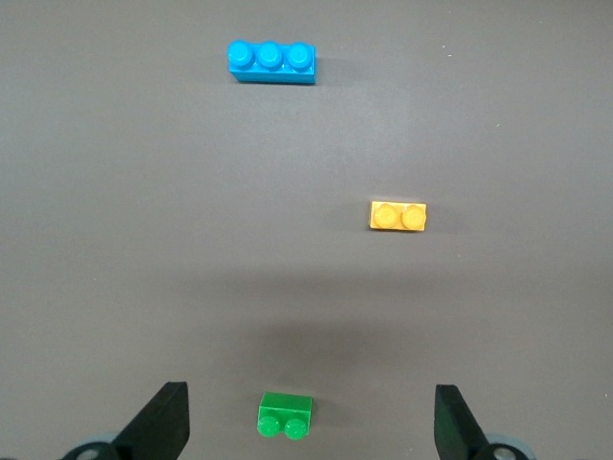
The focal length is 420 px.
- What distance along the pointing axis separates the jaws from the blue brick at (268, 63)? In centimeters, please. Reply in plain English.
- The gripper's remaining advance to be level with the blue brick at (268, 63) is 30.6 centimeters.
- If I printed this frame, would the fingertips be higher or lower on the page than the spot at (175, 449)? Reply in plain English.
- In the frame, the fingertips appear higher than the spot at (175, 449).
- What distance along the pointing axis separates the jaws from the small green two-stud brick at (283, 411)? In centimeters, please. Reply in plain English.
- The gripper's remaining advance to be level with the small green two-stud brick at (283, 411) is 32.2 centimeters.
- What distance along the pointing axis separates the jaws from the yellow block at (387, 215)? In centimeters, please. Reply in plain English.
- The gripper's remaining advance to be level with the yellow block at (387, 215) is 31.3 centimeters.
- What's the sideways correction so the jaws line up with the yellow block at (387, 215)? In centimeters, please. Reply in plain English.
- Measured sideways from the fingers, the position of the yellow block at (387, 215) is 6.4 centimeters to the right.
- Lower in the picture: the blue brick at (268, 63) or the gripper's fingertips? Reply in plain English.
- The gripper's fingertips are lower in the picture.
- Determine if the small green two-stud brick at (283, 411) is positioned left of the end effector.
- yes
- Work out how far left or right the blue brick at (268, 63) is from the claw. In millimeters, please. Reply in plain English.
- The lateral shift required before the jaws line up with the blue brick at (268, 63) is 68 millimeters to the left.
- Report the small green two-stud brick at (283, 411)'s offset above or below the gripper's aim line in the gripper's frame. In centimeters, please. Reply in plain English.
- The TCP, moving up or down in the gripper's own frame to center on the small green two-stud brick at (283, 411), needs to go 17.8 centimeters down.
